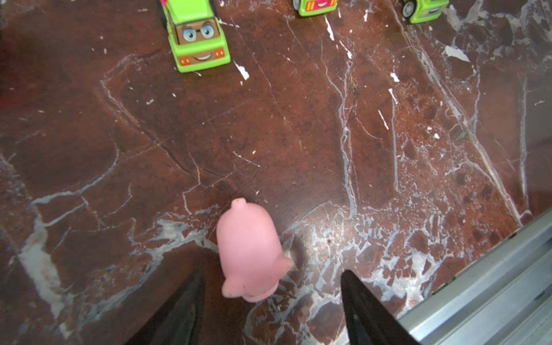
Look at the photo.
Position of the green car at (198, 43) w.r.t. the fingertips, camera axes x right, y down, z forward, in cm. [-3.9, -11.3, 0.7]
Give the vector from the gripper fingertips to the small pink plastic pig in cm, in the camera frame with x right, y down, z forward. [-0.8, -1.1, -0.5]
